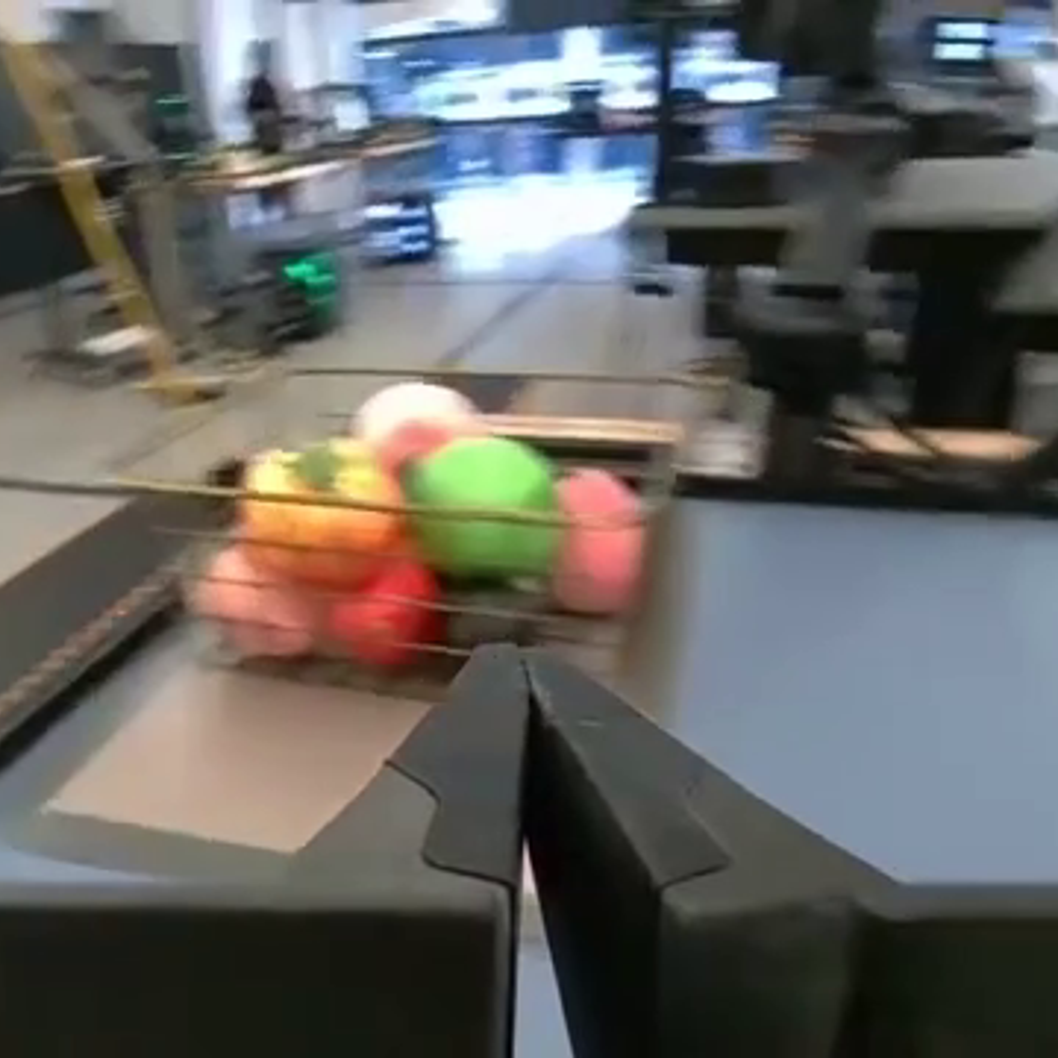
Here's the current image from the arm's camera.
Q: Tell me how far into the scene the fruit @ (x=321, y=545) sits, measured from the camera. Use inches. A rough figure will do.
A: 19 inches
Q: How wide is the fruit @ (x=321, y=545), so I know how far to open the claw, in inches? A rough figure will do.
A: 3 inches
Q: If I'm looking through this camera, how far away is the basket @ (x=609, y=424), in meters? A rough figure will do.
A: 0.84 meters
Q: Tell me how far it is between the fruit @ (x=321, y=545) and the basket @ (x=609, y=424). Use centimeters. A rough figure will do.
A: 44 centimeters
